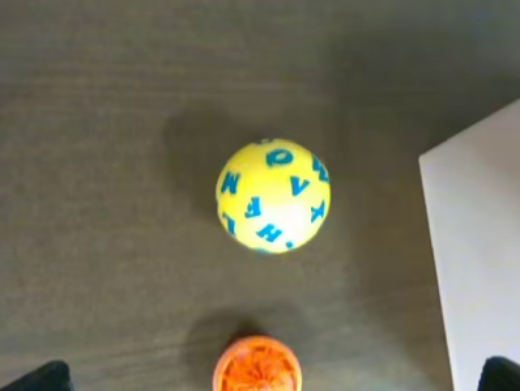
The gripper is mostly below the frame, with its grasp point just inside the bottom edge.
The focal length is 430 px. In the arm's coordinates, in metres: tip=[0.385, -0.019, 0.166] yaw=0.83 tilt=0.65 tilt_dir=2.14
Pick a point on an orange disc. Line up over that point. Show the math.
Orange disc: at (258, 377)
Where the gripper would land: (224, 331)
Offset right in the image ≈ 0.018 m
Offset up in the image ≈ -0.024 m
Image right, in the arm's axes = (cos(yaw), sin(yaw)) = (cos(0.83), sin(0.83)) = (0.675, 0.738)
Image up, in the arm's axes = (-sin(yaw), cos(yaw)) = (-0.738, 0.675)
Move = offset right × image right + offset up × image up = 0.018 × (0.675, 0.738) + (-0.024) × (-0.738, 0.675) = (0.030, -0.003) m
Target = tip + move = (0.385, -0.019) + (0.030, -0.003) = (0.415, -0.022) m
Distance to move = √(0.030² + (-0.003)²) = 0.030 m
Lined up to begin with (within 0.02 m)? 0.030 ≥ 0.02, so no
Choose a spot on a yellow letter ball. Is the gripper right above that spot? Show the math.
Yellow letter ball: at (272, 186)
Where the gripper would land: (224, 331)
Offset right in the image ≈ 0.018 m
Offset up in the image ≈ 0.078 m
Image right, in the arm's axes = (cos(yaw), sin(yaw)) = (cos(0.83), sin(0.83)) = (0.675, 0.738)
Image up, in the arm's axes = (-sin(yaw), cos(yaw)) = (-0.738, 0.675)
Move = offset right × image right + offset up × image up = 0.018 × (0.675, 0.738) + 0.078 × (-0.738, 0.675) = (-0.045, 0.066) m
Target = tip + move = (0.385, -0.019) + (-0.045, 0.066) = (0.340, 0.047) m
Distance to move = √((-0.045)² + 0.066²) = 0.080 m
Lined up (within 0.02 m)? 0.080 ≥ 0.02, so no
